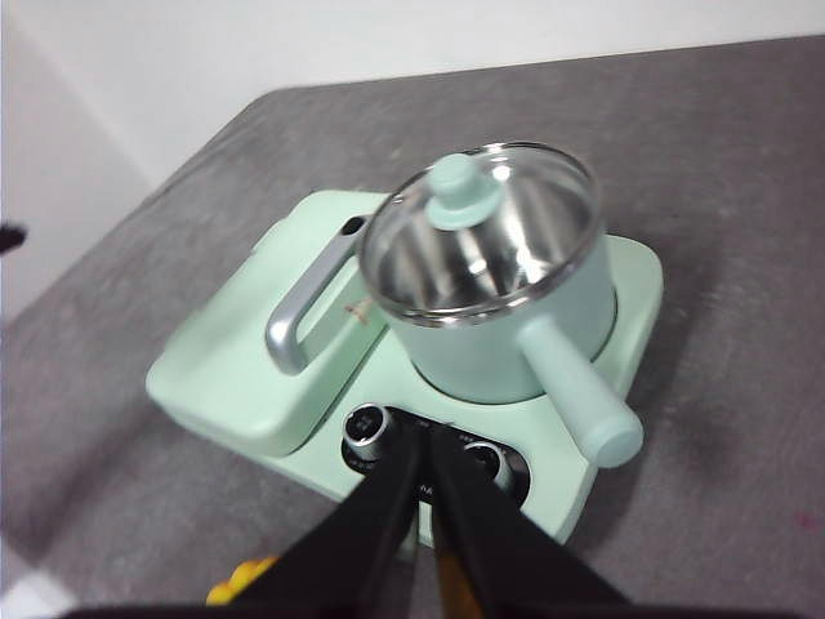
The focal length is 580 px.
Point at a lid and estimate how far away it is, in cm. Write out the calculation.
Location: (487, 228)
Edge pixels: (367, 284), (592, 180)
Size in the image = √((592 − 367)² + (284 − 180)²) = 248 px
Physical size ≈ 15.0 cm
Distance = focal length × physical size ÷ size in the image = 580 × 15.0 ÷ 248 = 35.1 cm
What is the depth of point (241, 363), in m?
0.44
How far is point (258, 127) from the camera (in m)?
0.98
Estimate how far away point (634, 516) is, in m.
0.35
